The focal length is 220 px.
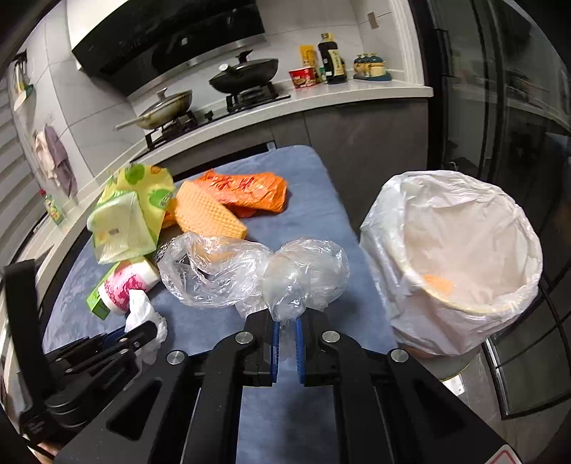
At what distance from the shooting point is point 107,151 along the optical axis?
0.769 meters

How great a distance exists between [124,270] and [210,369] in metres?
0.241

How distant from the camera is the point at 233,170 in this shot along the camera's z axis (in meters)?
0.460

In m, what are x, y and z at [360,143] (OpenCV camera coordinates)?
(0.274, -0.361, 0.735)

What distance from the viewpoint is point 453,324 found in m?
0.161

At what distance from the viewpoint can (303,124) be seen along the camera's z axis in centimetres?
68.1

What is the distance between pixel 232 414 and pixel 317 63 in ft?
4.407

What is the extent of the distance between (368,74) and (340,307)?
1.069 meters

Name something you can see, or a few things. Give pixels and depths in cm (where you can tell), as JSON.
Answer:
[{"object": "bench", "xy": [321, 214], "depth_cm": 28.1}, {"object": "clear bag", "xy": [249, 273]}]

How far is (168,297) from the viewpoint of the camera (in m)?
0.239

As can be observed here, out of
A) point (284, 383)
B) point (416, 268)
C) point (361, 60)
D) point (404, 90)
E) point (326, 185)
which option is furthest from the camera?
point (361, 60)

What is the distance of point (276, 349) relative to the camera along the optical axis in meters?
0.076

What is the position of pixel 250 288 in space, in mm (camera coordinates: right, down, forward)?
(-20, 27, 121)

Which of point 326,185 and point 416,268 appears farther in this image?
point 416,268

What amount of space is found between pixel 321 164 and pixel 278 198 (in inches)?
5.78

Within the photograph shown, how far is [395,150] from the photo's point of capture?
75.4cm

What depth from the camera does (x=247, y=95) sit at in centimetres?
83.4

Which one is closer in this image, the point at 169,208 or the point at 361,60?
the point at 169,208
